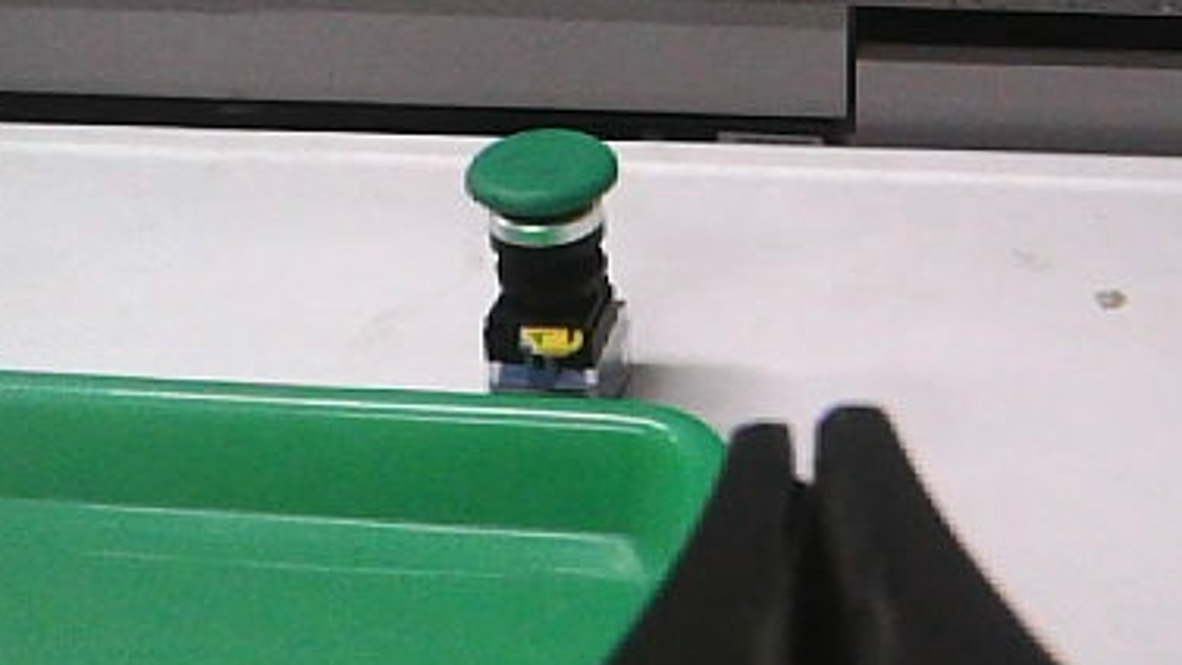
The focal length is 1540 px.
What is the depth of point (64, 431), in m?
0.389
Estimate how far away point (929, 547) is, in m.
0.091
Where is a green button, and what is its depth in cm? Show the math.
Pixel: (537, 177)
Edge pixels: (468, 175), (616, 175)
Span in the image = 616 - 468 = 148 px
Real span ≈ 3.7 cm
Depth = focal length × real span / span in the image = 1540 × 3.7 / 148 = 38.5 cm
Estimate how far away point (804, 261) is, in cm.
49.2
